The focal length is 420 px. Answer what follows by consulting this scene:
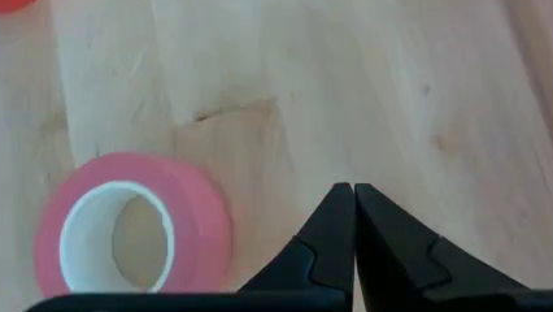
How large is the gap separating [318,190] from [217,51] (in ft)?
0.222

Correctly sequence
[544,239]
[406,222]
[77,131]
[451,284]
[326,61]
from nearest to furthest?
[451,284], [406,222], [544,239], [326,61], [77,131]

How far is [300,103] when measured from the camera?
155 mm

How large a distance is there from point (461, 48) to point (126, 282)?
0.150 meters

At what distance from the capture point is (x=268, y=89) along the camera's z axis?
159mm

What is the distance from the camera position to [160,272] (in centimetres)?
16.5

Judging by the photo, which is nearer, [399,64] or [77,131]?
[399,64]

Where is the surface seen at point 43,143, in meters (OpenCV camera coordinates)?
(-0.097, -0.006, 0.188)

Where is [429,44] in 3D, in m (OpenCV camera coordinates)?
(0.054, -0.039, 0.143)

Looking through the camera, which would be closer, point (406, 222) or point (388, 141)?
point (406, 222)

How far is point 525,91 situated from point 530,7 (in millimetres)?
30

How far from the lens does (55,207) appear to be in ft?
0.512

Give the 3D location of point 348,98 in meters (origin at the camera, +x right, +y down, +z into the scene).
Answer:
(0.026, -0.021, 0.150)

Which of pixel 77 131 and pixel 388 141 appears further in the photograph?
pixel 77 131

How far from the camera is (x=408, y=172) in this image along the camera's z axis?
14.1cm

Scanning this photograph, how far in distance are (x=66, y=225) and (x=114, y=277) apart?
0.028 meters

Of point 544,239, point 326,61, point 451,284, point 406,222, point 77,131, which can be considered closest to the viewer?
point 451,284

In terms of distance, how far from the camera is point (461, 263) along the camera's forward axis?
0.217 ft

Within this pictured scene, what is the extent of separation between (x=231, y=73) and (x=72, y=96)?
72 millimetres

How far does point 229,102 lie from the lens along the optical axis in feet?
0.537

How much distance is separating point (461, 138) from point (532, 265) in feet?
0.150

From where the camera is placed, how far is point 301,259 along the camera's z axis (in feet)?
0.229

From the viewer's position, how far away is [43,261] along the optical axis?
6.17 inches
